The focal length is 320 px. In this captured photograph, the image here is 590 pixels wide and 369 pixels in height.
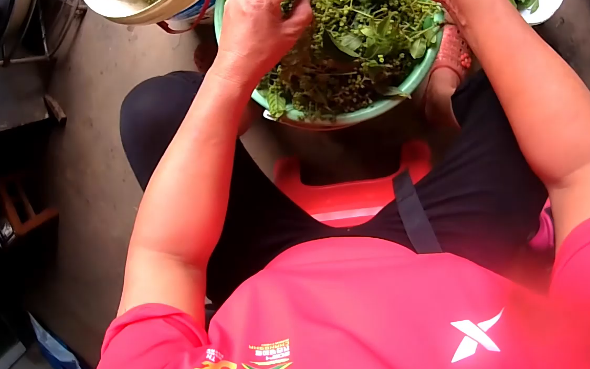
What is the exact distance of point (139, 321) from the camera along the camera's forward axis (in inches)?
8.68

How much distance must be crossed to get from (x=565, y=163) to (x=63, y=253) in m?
1.542

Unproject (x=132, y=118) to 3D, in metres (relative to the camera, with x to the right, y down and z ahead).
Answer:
(-0.194, -0.073, 0.341)

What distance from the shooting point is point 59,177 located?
980 millimetres

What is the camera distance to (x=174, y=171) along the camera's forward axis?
11.78 inches

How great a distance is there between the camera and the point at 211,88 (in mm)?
293

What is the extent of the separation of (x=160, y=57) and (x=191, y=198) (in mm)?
647

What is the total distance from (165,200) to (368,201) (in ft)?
1.124

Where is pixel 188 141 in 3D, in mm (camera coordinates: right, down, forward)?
(-103, -40, 297)

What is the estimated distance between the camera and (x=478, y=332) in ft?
0.594

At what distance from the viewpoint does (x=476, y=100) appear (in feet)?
1.172

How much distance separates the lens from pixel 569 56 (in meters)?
0.584

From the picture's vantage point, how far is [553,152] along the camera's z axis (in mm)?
209

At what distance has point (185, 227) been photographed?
0.302 metres

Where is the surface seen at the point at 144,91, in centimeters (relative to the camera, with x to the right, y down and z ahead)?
(-18.3, -10.7, 34.4)
